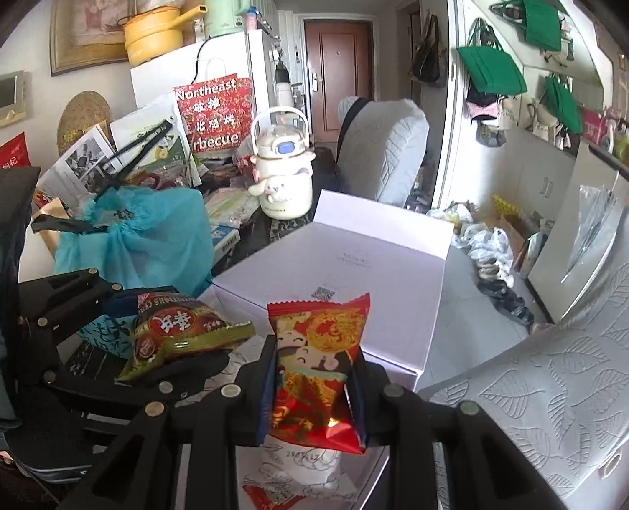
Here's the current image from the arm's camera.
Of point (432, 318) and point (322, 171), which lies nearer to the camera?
point (432, 318)
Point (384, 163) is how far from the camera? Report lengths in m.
0.356 metres
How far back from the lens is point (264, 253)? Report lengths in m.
0.320 metres
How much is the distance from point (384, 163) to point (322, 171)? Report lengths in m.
0.332 metres
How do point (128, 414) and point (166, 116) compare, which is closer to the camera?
point (128, 414)
